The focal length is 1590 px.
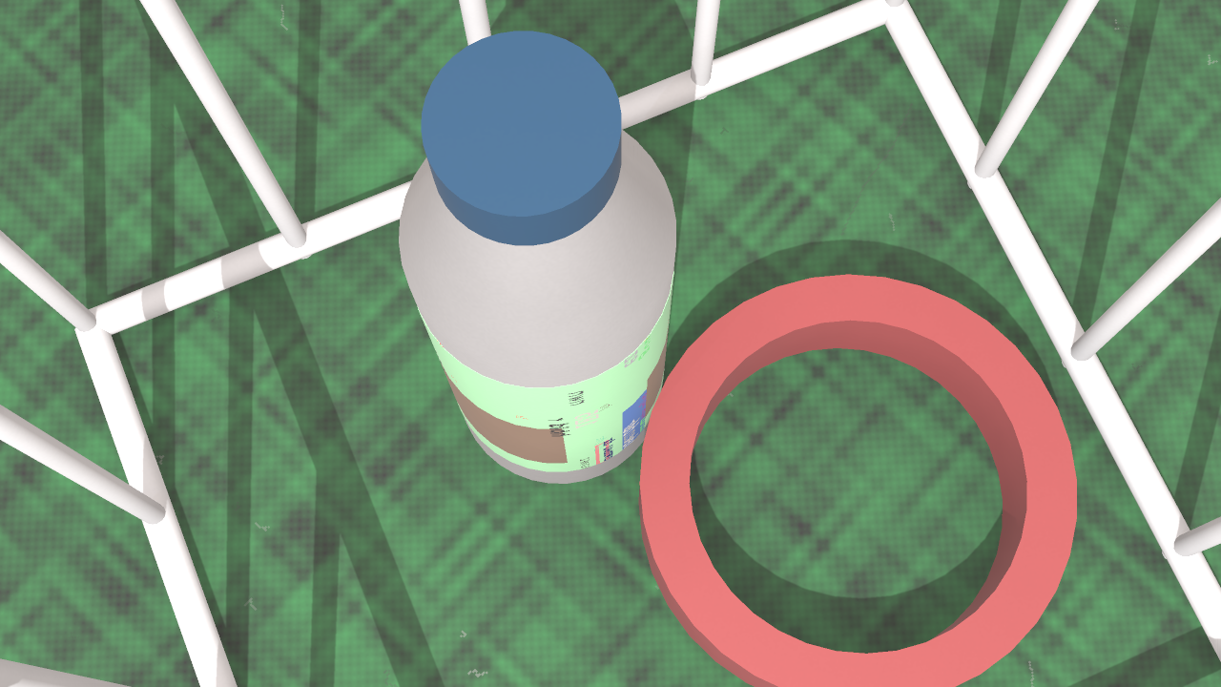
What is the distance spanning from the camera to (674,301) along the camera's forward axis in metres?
0.395

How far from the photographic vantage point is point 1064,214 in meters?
0.401

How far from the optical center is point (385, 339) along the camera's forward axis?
0.393m

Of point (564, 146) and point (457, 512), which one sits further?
point (457, 512)

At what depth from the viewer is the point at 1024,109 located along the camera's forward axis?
35.4cm

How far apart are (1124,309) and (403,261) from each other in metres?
0.160

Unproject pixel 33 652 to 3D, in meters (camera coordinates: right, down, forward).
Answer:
(-0.135, 0.072, 0.373)

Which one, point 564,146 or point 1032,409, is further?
point 1032,409

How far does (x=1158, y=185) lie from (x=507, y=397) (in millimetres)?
194

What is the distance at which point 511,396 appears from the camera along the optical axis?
11.85 inches

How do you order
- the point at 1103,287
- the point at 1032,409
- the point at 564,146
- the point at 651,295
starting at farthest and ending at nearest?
the point at 1103,287, the point at 1032,409, the point at 651,295, the point at 564,146

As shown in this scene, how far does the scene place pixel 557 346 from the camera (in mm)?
273

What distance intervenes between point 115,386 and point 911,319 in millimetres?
189

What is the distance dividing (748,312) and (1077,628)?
107 millimetres

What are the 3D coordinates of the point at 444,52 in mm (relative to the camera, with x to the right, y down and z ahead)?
(-43, -76, 414)

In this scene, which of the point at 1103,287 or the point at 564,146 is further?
the point at 1103,287

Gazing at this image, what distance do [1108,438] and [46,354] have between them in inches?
10.19

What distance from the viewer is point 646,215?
269mm

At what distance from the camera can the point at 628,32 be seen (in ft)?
1.362

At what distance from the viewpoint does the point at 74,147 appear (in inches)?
16.04

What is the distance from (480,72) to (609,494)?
0.163m

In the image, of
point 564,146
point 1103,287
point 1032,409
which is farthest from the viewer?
point 1103,287

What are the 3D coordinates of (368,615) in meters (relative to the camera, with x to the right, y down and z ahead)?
(-0.057, 0.064, 0.375)
